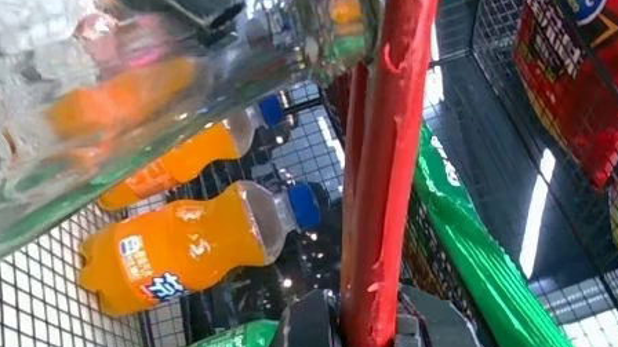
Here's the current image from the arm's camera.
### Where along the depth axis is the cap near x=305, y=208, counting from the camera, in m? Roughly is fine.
0.36 m

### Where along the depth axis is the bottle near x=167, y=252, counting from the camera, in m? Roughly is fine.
0.35 m

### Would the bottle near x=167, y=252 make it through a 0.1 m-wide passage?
yes

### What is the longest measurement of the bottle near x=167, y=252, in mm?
165 mm

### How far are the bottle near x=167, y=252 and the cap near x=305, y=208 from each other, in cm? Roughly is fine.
9 cm

